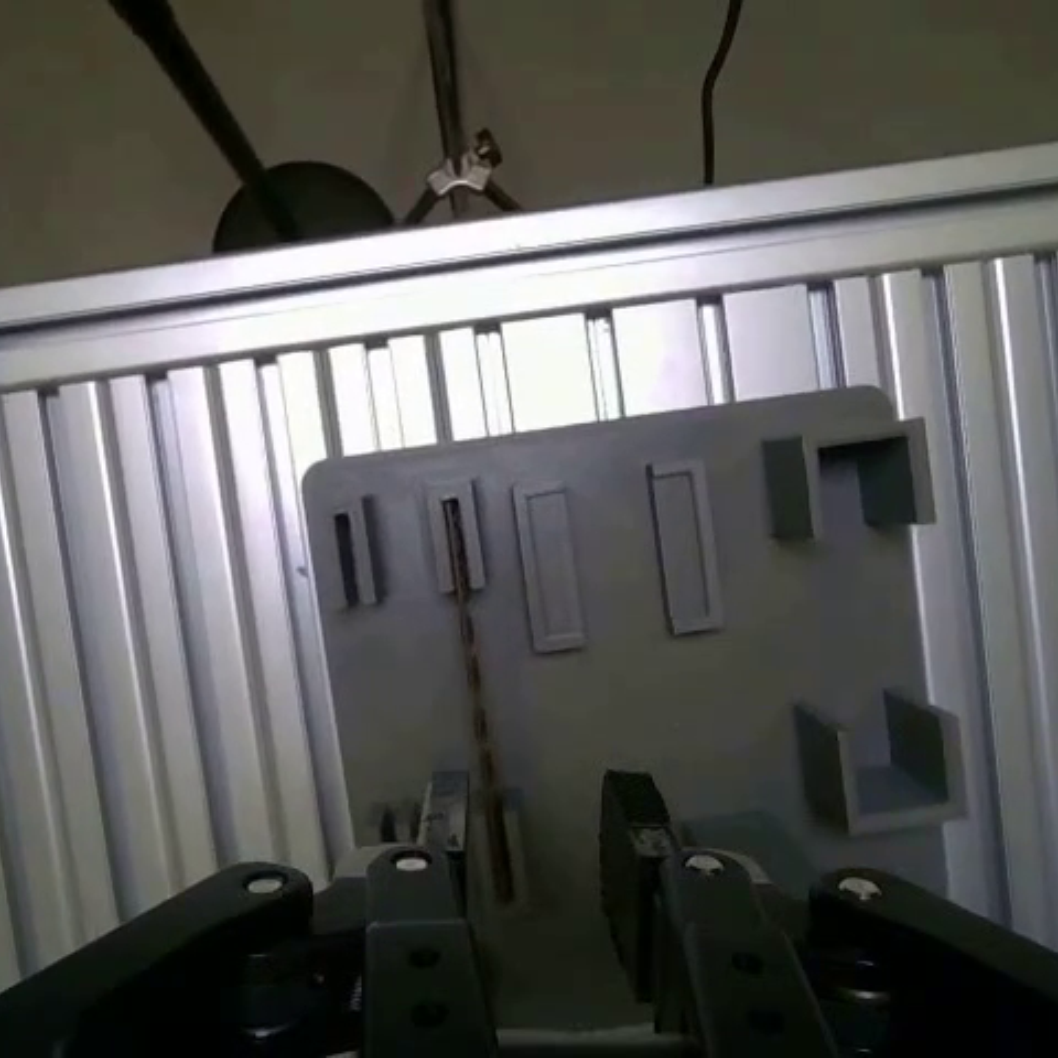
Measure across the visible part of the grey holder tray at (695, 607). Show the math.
Actual size ≈ 20.7 cm
Edges: (344, 759), (922, 679)
Size in pixels = √((922 - 344)² + (759 - 679)²) = 584 px
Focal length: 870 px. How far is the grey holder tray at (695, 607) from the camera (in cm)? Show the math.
Distance from the camera = focal length · actual size / size in pixels = 870 · 20.7 / 584 = 30.8 cm
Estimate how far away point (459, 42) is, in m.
1.093
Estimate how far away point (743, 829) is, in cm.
29.5
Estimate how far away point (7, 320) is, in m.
0.310
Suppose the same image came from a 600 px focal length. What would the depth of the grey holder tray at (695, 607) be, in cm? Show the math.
Distance from the camera = focal length · actual size / size in pixels = 600 · 20.7 / 584 = 21.3 cm
